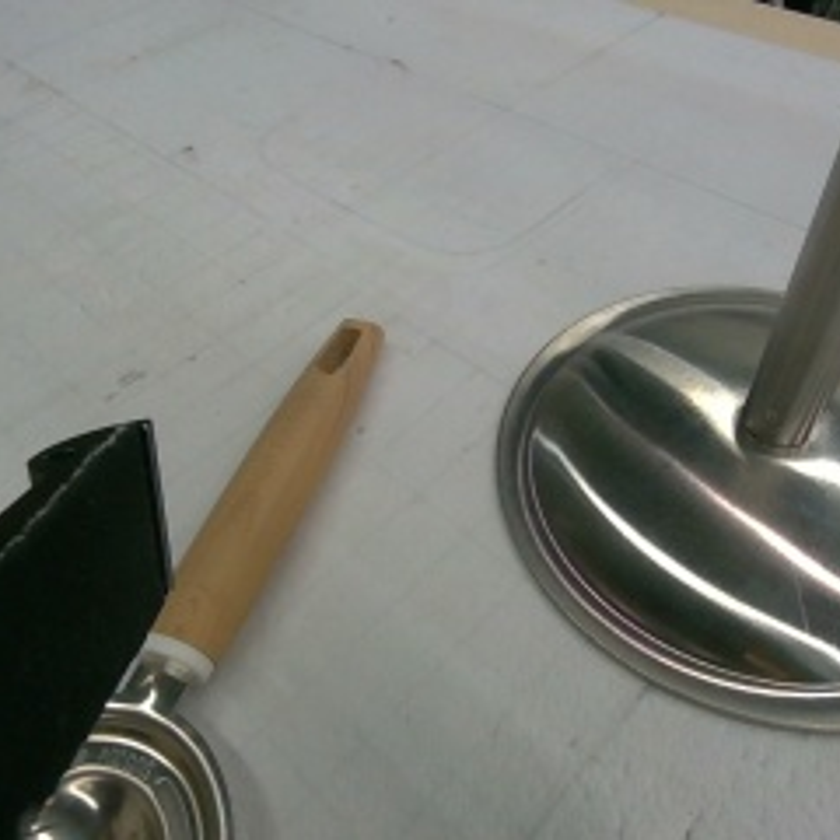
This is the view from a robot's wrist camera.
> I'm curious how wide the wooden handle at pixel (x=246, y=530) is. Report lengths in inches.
0.8 inches.
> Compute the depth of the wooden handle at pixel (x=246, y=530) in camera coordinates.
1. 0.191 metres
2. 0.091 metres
1.
